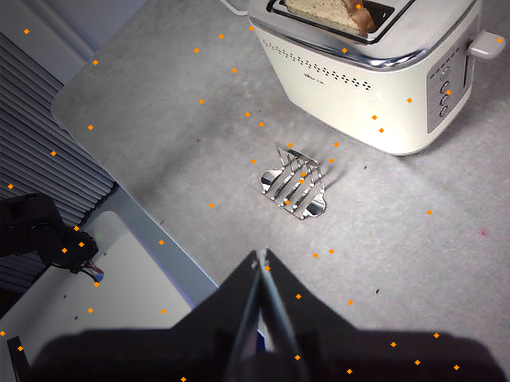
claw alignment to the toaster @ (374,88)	Right 4.5 in, up 1.4 in
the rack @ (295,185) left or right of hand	Right
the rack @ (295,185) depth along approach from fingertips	15.0 in
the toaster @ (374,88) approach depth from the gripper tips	10.7 in
